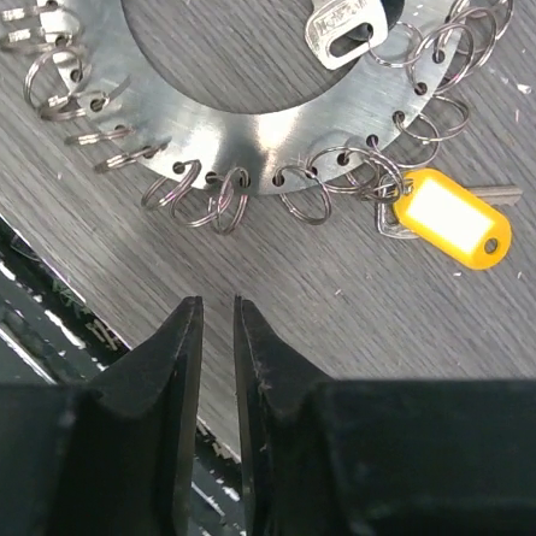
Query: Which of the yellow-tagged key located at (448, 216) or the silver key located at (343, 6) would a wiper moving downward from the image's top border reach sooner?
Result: The silver key.
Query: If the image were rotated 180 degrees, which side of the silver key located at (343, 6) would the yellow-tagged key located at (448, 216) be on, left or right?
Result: Left.
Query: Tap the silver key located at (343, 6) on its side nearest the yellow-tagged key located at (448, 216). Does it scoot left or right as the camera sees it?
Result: Left.
